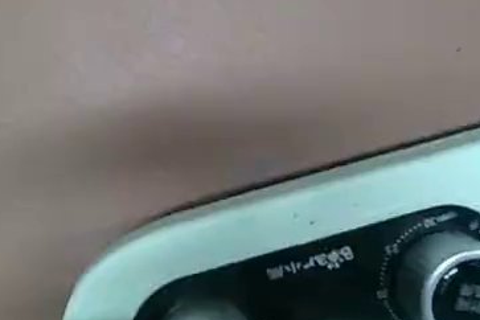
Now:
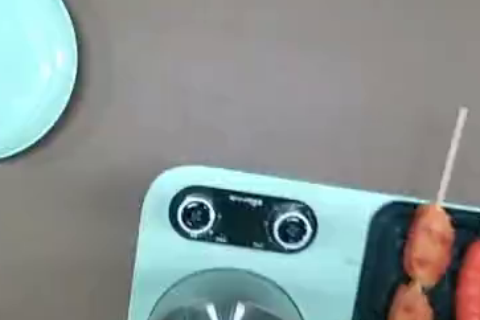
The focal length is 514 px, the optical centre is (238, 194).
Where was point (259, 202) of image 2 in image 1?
[345, 254]
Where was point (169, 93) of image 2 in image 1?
[24, 80]
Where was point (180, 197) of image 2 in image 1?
out of view
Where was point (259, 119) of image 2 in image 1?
[250, 51]
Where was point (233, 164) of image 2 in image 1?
[235, 174]
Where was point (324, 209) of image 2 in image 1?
out of view
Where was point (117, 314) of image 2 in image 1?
out of view
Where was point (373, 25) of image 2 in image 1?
out of view
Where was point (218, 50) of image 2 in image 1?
out of view
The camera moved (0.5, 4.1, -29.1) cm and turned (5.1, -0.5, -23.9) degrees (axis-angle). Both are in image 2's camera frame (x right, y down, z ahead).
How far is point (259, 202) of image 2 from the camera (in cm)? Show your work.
Same point in image 1: (345, 254)
Lens distortion: small
With the camera's turn undone = (345, 254) rotated by (-5.1, 0.5, 23.9) degrees = (308, 340)
Shift in y = 340 - 202 = 138 px
Pixels from centre = 340 - 194 = 146 px
Depth = (focal length * move down - pixels from centre * move ahead) / shift = (514 * 4.1 - 146 * (-29.1)) / 138 = (2107.4 - (-4248.6)) / 138 = 6356 / 138 = 46.1 cm
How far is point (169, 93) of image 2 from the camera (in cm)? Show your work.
Same point in image 1: (24, 80)
Lens distortion: small
With the camera's turn undone = (24, 80) rotated by (-5.1, 0.5, 23.9) degrees = (87, 53)
Shift in x = 87 - 169 = -82 px
Pixels from centre = 87 - 238 = -151 px
Depth = (focal length * move right - pixels from centre * move ahead) / shift = (514 * 0.5 - (-151) * (-29.1)) / (-82) = (257 - 4394.1) / (-82) = -4137.1 / (-82) = 50.5 cm
